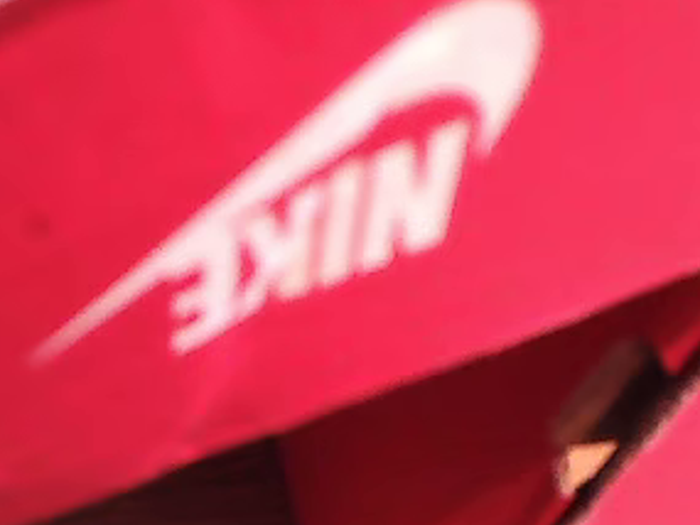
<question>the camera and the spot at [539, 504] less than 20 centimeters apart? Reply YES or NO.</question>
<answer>YES.</answer>
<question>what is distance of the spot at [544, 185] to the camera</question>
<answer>6.6 centimeters.</answer>
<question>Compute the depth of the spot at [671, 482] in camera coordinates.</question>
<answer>10.6 centimeters.</answer>
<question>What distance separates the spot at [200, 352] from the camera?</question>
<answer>6.8 centimeters.</answer>
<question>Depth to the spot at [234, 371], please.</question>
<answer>7.0 centimeters.</answer>
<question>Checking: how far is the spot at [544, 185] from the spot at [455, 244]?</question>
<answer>0.6 centimeters.</answer>
